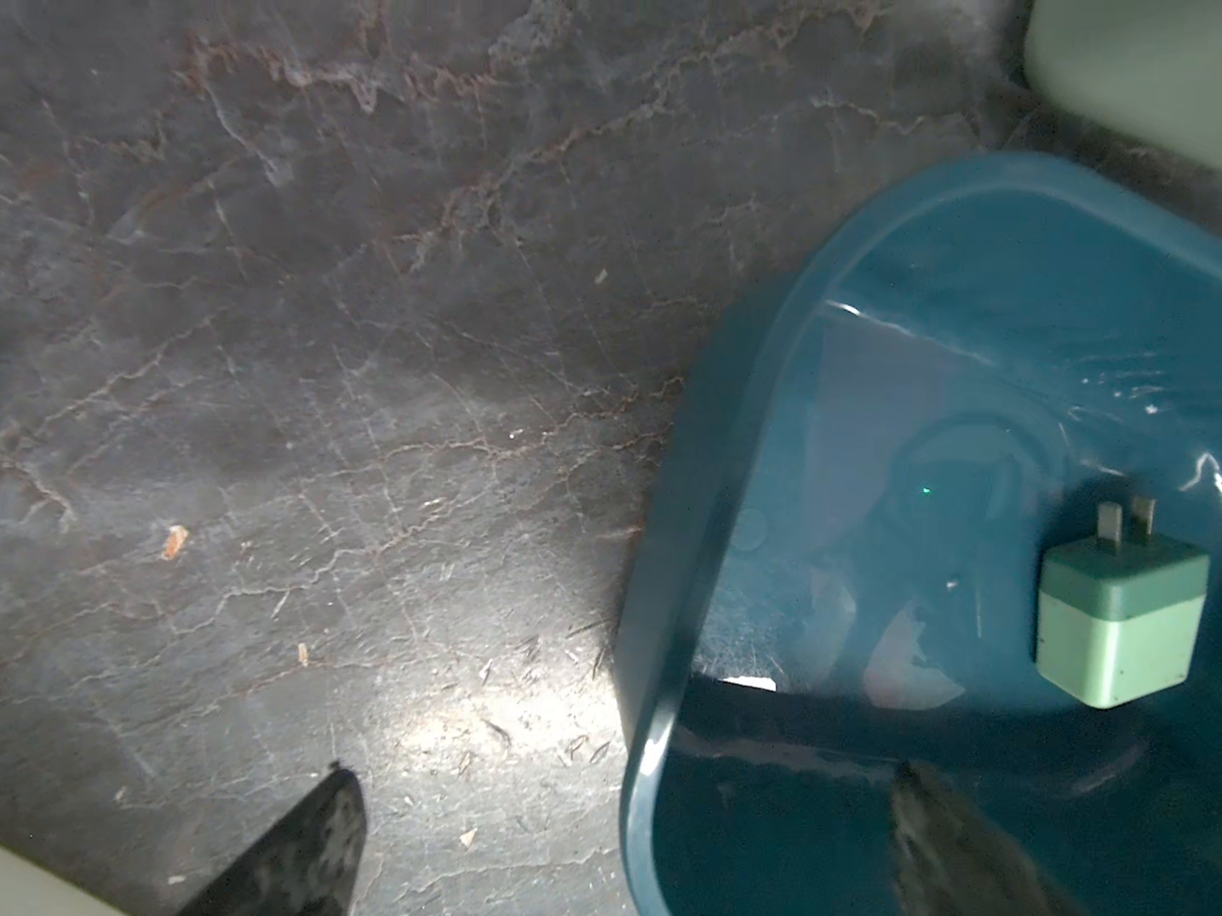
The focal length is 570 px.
Operator: Longest visible extent of the pale green plug seen at (1120, 586)?
[1] 2.2 centimeters
[2] 3.8 centimeters
[3] 6.7 centimeters
[4] 1.3 centimeters
Robot: [3] 6.7 centimeters
Operator: Camera-to-dark teal plastic tray seen at (1024, 352) range?
[1] 50.9 centimeters
[2] 29.5 centimeters
[3] 17.1 centimeters
Robot: [3] 17.1 centimeters
Operator: How far does the camera sit from the pale green plug seen at (1120, 586)?
[1] 17.6 centimeters
[2] 31.8 centimeters
[3] 57.5 centimeters
Robot: [1] 17.6 centimeters
